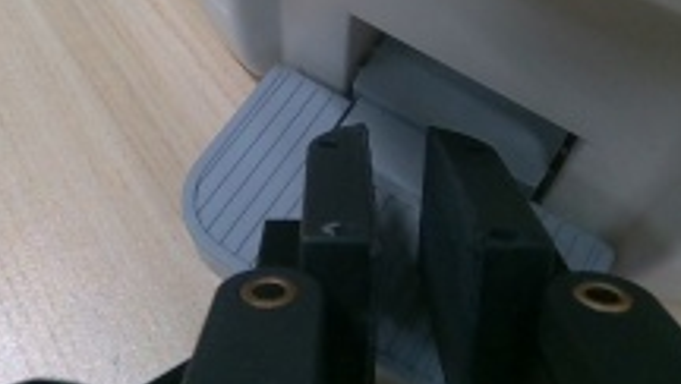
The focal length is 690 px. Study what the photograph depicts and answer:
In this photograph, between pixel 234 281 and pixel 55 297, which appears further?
pixel 55 297

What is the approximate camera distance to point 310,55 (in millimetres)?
101

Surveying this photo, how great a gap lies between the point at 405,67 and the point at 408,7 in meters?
0.016

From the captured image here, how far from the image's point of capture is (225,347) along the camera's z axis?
6.1 cm

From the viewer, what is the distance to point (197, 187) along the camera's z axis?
9.7 centimetres

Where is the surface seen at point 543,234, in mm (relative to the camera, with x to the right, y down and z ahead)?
(21, 4, 72)

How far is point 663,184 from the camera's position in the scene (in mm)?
94

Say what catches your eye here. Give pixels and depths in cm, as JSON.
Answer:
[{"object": "grey pedal", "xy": [269, 174], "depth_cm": 9.8}]

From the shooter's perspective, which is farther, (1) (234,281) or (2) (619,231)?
(2) (619,231)

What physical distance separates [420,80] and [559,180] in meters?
0.023

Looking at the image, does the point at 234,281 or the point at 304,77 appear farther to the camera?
the point at 304,77

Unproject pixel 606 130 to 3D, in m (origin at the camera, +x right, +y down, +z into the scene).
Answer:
(0.035, -0.008, 0.091)

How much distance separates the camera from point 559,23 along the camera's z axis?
68 millimetres

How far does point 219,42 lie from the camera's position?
5.60 inches

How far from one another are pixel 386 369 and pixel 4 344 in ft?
0.213

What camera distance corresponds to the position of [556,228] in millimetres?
98

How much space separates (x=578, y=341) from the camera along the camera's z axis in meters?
0.062

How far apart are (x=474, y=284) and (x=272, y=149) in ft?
0.131
